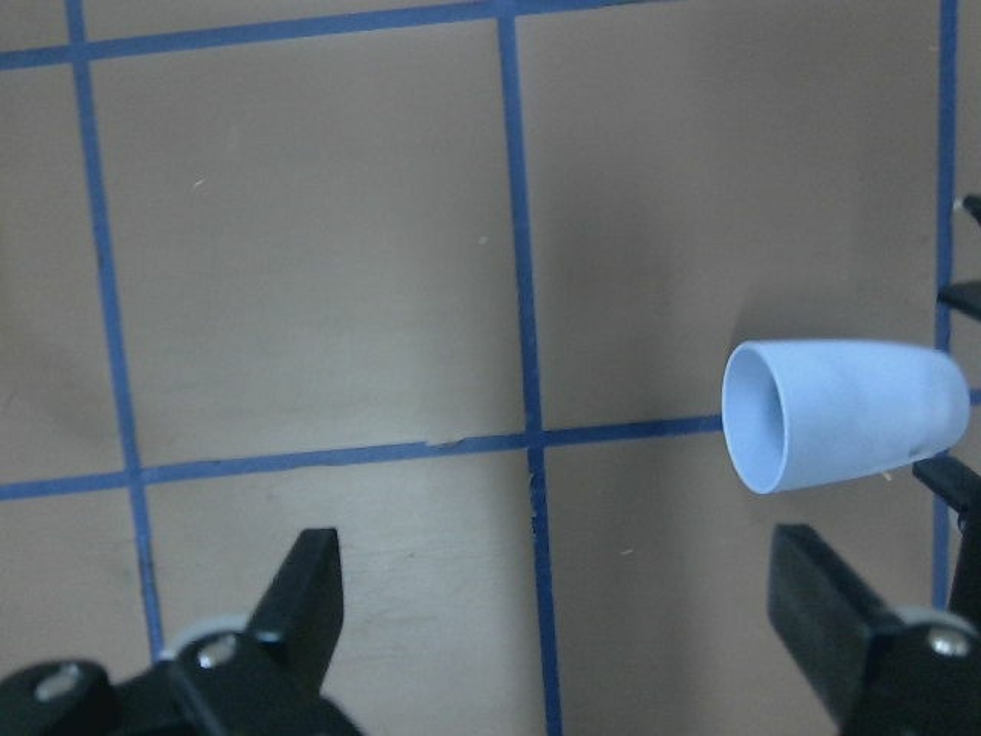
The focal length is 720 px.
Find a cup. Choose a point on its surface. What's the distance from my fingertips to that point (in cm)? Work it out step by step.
Where the fingertips would meet: at (554, 539), depth ≈ 15.9 cm
Cup: at (816, 410), depth ≈ 34.8 cm
Forward = object depth - fingertip depth = 34.8 - 15.9 = 18.9 cm
Right of the fingertips ≈ 14.1 cm
Down from the fingertips ≈ -1.7 cm
Distance = √(forward² + right² + down²) = √(18.9² + 14.1² + (-1.7)²) = 23.6 cm
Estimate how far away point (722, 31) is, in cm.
38.8
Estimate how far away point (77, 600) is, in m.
0.431
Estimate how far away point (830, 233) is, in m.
0.403
